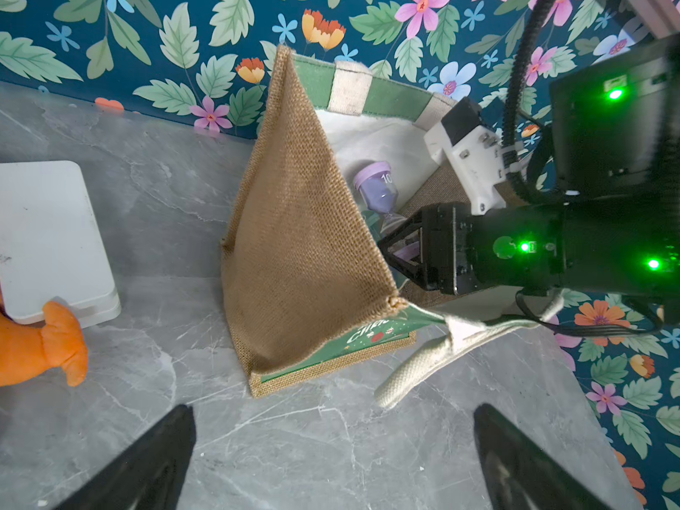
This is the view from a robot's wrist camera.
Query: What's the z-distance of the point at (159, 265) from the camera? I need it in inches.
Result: The depth is 12.5in.
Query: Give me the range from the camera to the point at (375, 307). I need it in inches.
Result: It's roughly 5.3in from the lens.
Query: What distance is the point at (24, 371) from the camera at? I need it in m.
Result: Estimated at 0.206m.
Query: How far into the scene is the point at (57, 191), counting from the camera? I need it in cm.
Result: Close to 25.5cm.
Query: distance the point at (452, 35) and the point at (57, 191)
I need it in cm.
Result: It's about 52.8cm.
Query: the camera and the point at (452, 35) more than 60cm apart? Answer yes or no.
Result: no
